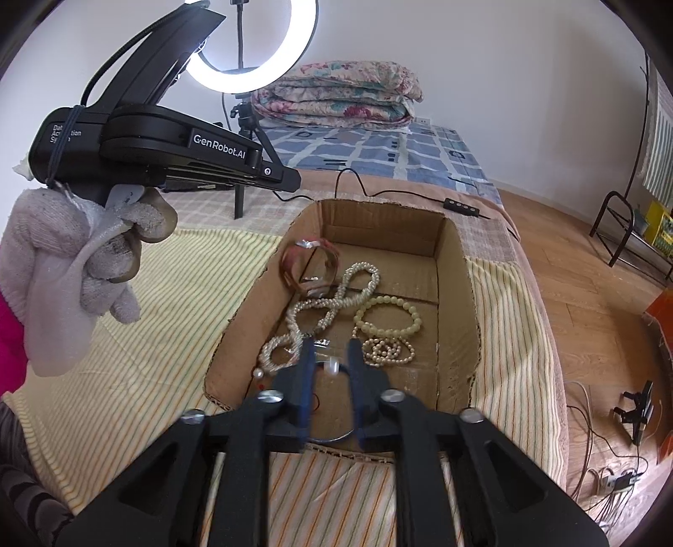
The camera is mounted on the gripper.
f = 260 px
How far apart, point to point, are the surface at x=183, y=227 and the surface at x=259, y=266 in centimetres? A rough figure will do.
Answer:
20
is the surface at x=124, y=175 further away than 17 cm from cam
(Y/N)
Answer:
N
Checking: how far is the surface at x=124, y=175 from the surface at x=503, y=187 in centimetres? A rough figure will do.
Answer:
180
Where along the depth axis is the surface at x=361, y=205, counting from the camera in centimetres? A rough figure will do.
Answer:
30
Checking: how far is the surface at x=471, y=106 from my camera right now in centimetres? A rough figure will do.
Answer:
107
